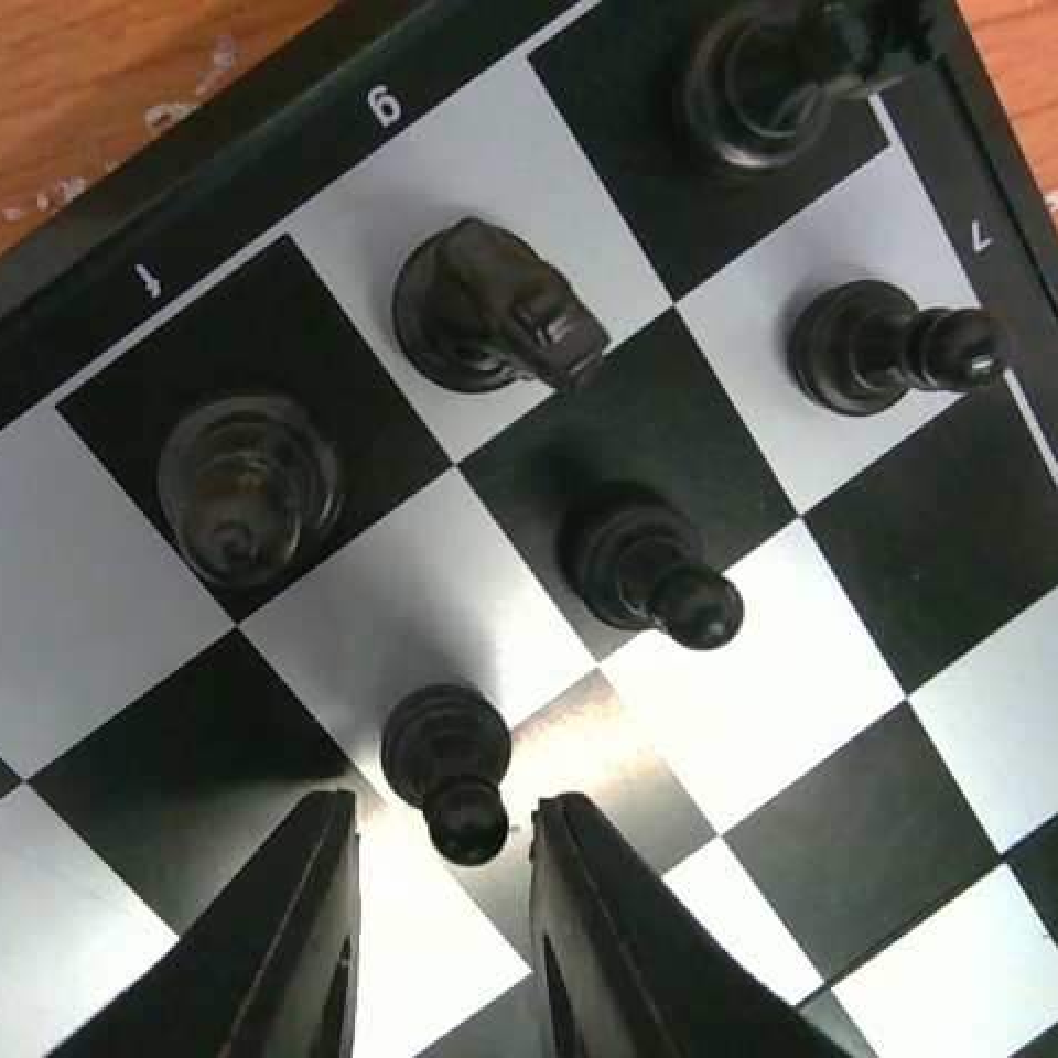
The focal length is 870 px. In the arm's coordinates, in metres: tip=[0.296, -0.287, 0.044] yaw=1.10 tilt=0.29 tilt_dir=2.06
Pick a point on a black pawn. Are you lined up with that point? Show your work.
Black pawn: pixel (446, 743)
Going straight down, the gripper lands at: (438, 813)
Gap right in the image ≈ 0.001 m
Gap up in the image ≈ 0.011 m
Image right, in the arm's axes = (cos(yaw), sin(yaw)) = (cos(1.10), sin(1.10)) = (0.454, 0.891)
Image up, in the arm's axes = (-sin(yaw), cos(yaw)) = (-0.891, 0.454)
Move = gap right · image right + gap up · image up = 0.001 · (0.454, 0.891) + 0.011 · (-0.891, 0.454) = (-0.009, 0.006) m
New position = tip + move = (0.296, -0.287) + (-0.009, 0.006) = (0.287, -0.281) m
Length of the move = √((-0.009)² + 0.006²) = 0.011 m
Lined up (within 0.02 m)? 0.011 < 0.02, so yes
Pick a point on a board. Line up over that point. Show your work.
Board: pixel (25, 739)
Going straight down, the gripper lands at: (438, 813)
Gap right in the image ≈ -0.047 m
Gap up in the image ≈ 0.009 m
Image right, in the arm's axes = (cos(yaw), sin(yaw)) = (cos(1.10), sin(1.10)) = (0.454, 0.891)
Image up, in the arm's axes = (-sin(yaw), cos(yaw)) = (-0.891, 0.454)
Move = gap right · image right + gap up · image up = -0.047 · (0.454, 0.891) + 0.009 · (-0.891, 0.454) = (-0.029, -0.038) m
New position = tip + move = (0.296, -0.287) + (-0.029, -0.038) = (0.267, -0.325) m
Length of the move = √((-0.029)² + (-0.038)²) = 0.048 m
Lined up to begin with (within 0.02 m)? 0.048 ≥ 0.02, so no
